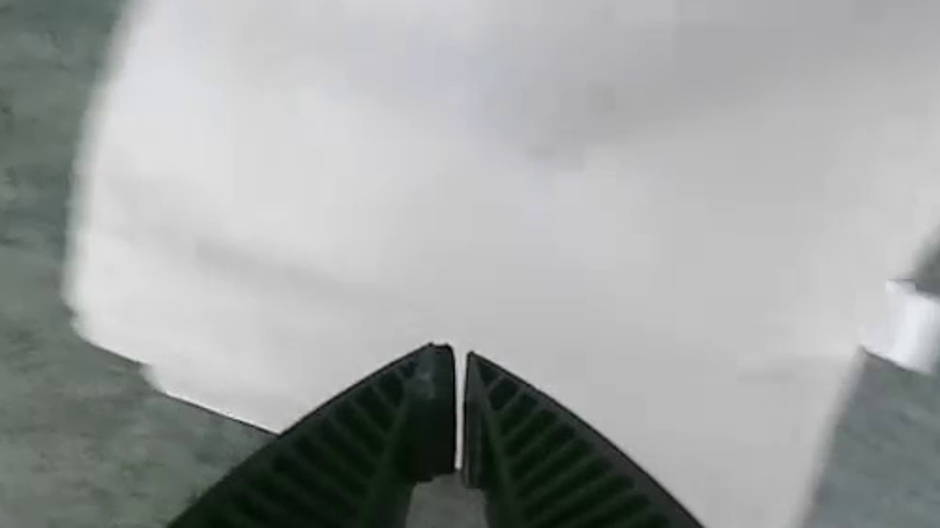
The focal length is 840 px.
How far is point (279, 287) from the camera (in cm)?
18.5
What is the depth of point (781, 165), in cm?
16.9
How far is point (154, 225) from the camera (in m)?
0.18
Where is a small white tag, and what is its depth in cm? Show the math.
Pixel: (909, 324)
Opposite edges: (898, 365), (929, 295)
Size in the image = sqrt((929 - 898)^2 + (365 - 295)^2) = 77 px
Physical size: about 1.8 cm
Depth = focal length * physical size / size in the image = 840 * 1.8 / 77 = 19.6 cm
